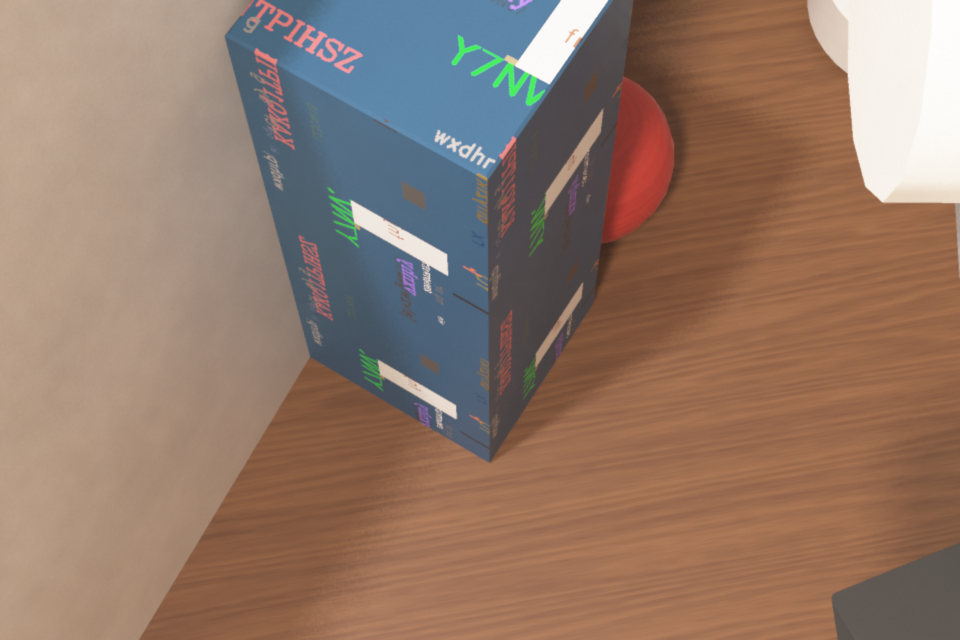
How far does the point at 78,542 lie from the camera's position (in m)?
0.457

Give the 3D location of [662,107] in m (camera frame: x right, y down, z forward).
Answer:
(0.065, -0.076, 0.619)

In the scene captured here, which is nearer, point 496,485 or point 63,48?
point 63,48

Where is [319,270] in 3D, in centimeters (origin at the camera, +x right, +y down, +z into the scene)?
(-4.6, -1.4, 49.9)

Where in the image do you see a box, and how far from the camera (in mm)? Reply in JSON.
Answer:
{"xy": [437, 188], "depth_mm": 401}

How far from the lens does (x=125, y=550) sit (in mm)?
495

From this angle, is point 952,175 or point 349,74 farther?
point 349,74

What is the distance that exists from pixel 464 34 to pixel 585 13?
2.8cm

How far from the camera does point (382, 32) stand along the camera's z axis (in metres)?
0.396

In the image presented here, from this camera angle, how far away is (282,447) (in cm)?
57.0

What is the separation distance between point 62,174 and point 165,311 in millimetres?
92

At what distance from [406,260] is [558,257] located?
6.0 centimetres

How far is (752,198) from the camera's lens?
604 mm

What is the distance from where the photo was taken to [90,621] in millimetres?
494

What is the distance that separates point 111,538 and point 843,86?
0.309m

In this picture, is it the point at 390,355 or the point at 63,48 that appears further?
the point at 390,355

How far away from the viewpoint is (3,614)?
0.430 metres

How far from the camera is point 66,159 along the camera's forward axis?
35.2 cm
